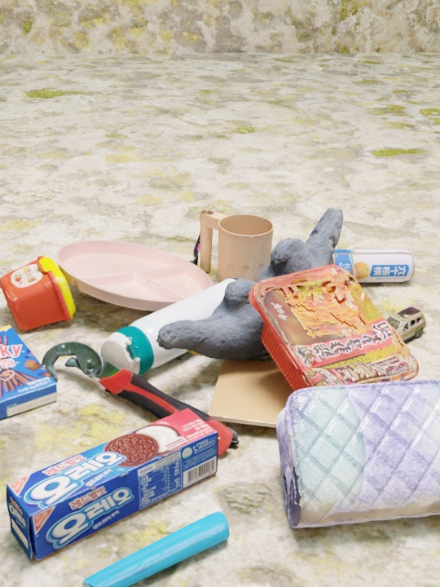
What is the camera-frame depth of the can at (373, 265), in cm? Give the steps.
Edges: (332, 262), (414, 263)
Actual span across the line of sight ≈ 13.0 cm
Span in pixels = √((414 - 332)² + (263 - 262)²) = 82 px
Focal length ≈ 750 px
Depth = focal length × actual span / span in pixels = 750 × 13.0 / 82 = 118.9 cm
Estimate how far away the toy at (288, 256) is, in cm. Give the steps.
Edges: (160, 346), (342, 212)
Actual span across the line of sight ≈ 29.7 cm
Span in pixels = √((342 - 160)² + (346 - 212)²) = 226 px
Depth = focal length × actual span / span in pixels = 750 × 29.7 / 226 = 98.6 cm
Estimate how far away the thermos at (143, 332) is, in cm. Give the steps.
Edges: (100, 347), (235, 280)
Actual span across the line of sight ≈ 19.7 cm
Span in pixels = √((235 - 100)² + (347 - 280)²) = 151 px
Depth = focal length × actual span / span in pixels = 750 × 19.7 / 151 = 97.8 cm
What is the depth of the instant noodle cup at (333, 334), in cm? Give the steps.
Edges: (249, 294), (418, 372)
Actual span across the line of sight ≈ 22.3 cm
Span in pixels = √((418 - 249)² + (372 - 294)²) = 186 px
Depth = focal length × actual span / span in pixels = 750 × 22.3 / 186 = 89.9 cm
